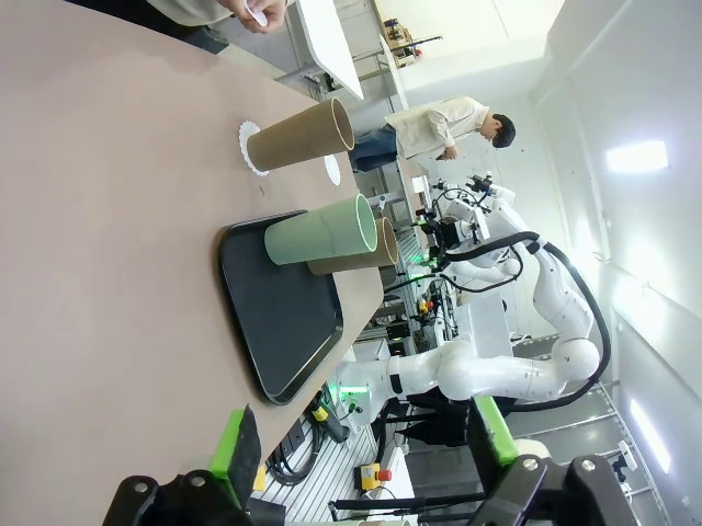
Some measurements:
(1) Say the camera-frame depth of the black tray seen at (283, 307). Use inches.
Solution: 24.4 in, roughly.
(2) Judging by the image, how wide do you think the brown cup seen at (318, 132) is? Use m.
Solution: roughly 0.070 m
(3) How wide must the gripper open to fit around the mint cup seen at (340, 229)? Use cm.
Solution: My estimate is 7.2 cm.
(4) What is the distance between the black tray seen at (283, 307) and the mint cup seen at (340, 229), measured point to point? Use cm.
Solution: Around 16.3 cm.
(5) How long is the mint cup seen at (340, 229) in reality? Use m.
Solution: Around 0.171 m, longest side.
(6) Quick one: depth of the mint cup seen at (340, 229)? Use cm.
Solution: Close to 54.9 cm.
